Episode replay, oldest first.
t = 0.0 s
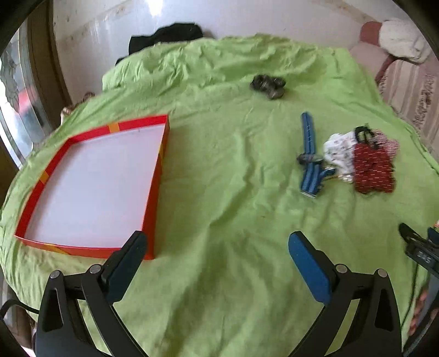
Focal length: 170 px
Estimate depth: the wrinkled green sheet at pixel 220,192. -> 7.6 inches
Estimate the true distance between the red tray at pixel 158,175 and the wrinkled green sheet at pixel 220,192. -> 3.1 inches
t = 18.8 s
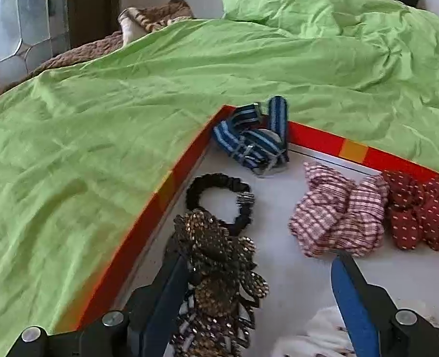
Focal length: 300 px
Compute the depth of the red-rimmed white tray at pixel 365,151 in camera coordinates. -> 10.7 inches
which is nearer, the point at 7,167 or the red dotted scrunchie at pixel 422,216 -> The red dotted scrunchie at pixel 422,216
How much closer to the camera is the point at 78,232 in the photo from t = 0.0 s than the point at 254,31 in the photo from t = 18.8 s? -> 13.9 inches
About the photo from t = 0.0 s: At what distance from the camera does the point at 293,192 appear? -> 7.4 inches
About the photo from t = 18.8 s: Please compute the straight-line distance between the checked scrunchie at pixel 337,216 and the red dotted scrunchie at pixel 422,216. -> 3.3 inches
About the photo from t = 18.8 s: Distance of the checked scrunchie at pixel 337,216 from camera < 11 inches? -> Yes
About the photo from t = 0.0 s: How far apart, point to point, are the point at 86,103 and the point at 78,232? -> 23.0 inches
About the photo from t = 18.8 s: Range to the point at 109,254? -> 7.1 inches
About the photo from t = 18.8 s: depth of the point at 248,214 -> 8.3 inches
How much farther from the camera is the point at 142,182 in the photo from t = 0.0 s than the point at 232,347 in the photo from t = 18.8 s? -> 3.2 inches
